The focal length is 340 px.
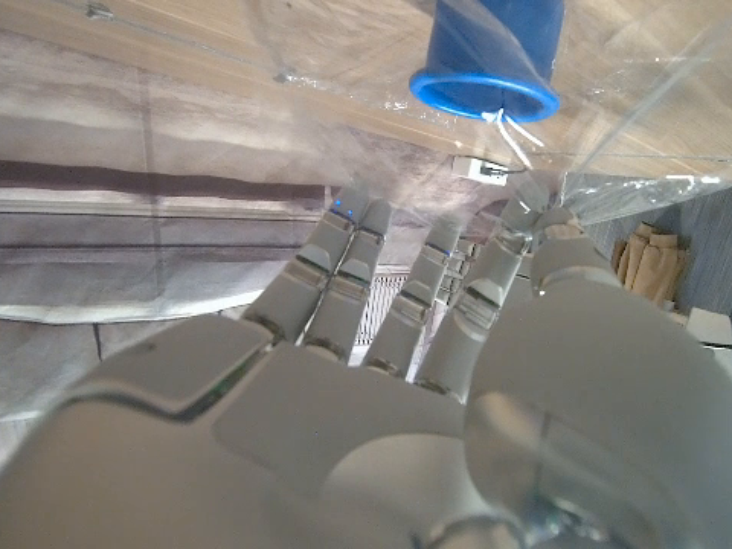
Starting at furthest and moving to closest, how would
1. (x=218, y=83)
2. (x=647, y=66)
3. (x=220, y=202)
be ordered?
(x=220, y=202), (x=218, y=83), (x=647, y=66)

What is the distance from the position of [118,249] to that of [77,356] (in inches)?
7.22

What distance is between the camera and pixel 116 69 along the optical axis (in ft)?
1.894

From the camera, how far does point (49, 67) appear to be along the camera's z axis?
54.8 cm

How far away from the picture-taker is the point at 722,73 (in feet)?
0.632

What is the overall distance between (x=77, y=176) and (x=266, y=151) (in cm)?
29.0

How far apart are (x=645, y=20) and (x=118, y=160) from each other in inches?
27.54

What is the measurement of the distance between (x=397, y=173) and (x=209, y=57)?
468 millimetres

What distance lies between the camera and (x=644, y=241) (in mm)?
1523

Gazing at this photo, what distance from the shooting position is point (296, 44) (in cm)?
32.0

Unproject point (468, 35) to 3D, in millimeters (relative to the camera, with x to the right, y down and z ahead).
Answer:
(49, -103, 158)

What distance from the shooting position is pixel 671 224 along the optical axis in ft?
4.837

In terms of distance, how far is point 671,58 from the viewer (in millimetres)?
190

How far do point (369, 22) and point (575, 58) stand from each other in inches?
5.53

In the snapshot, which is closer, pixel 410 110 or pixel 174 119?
pixel 410 110

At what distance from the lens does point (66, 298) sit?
0.610 meters

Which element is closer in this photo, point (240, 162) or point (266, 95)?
point (266, 95)

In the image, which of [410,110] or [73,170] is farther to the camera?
[73,170]

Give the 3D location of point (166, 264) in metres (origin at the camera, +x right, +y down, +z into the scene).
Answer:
(-0.354, -0.015, 0.652)

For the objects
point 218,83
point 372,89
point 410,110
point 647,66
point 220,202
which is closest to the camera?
point 647,66

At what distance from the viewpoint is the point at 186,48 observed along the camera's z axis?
0.407 meters

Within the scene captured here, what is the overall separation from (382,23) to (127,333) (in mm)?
646

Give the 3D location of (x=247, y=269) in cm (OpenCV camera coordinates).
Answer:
(-22.9, -0.8, 70.0)
